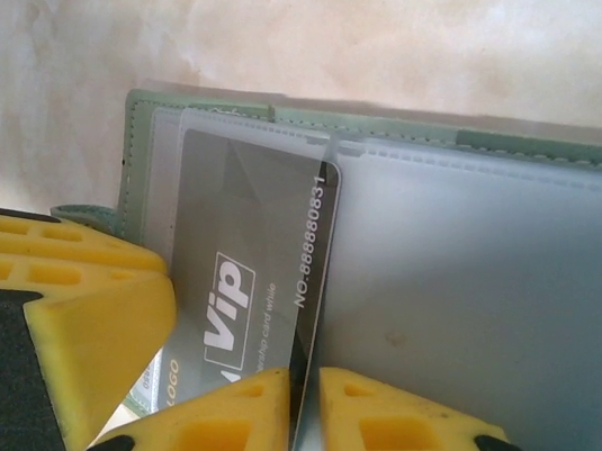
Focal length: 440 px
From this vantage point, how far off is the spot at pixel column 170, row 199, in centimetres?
~12.2cm.

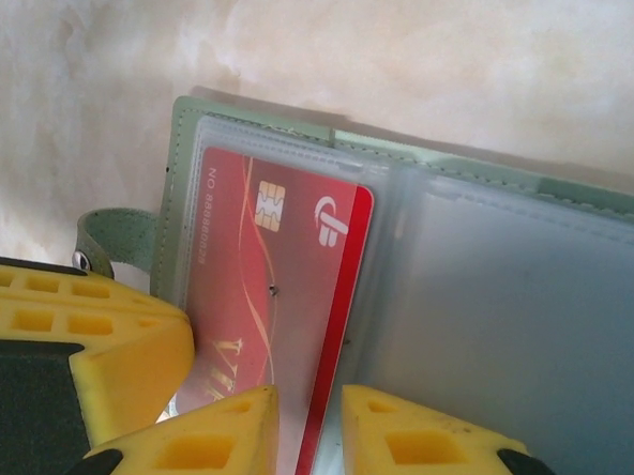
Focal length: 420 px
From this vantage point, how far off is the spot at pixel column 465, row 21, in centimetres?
~8.2cm.

